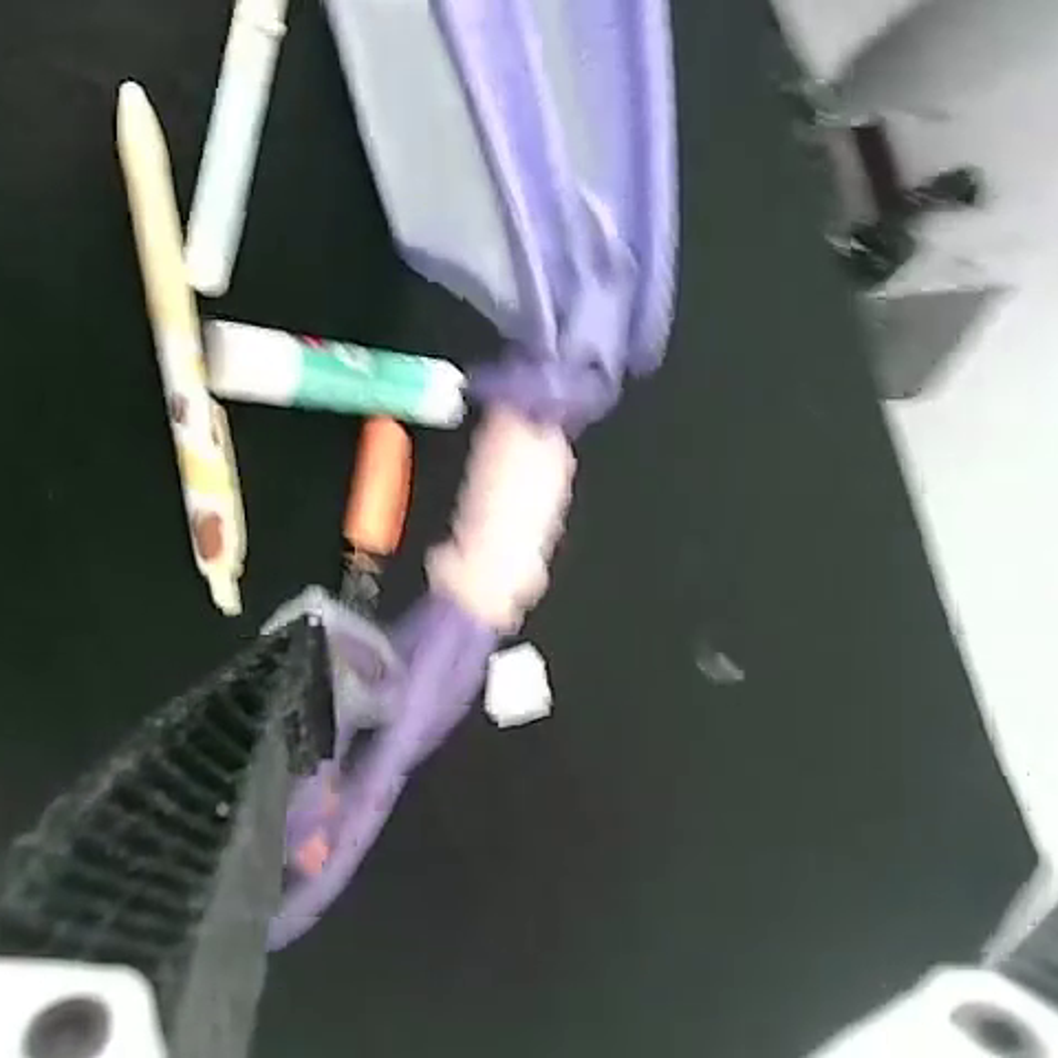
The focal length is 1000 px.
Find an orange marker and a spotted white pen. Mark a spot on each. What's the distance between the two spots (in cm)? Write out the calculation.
Orange marker: at (375, 512), depth ≈ 31.8 cm
Spotted white pen: at (195, 417), depth ≈ 28.4 cm
Difference across the image ≈ 5.7 cm
Depth difference = 31.8 − 28.4 = 3.4 cm
Straight-line distance = √(difference across the image² + depth difference²) = √(5.7² + 3.4²) = 6.6 cm
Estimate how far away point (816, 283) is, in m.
0.468
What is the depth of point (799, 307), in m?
0.460
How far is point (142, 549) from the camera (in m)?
0.283
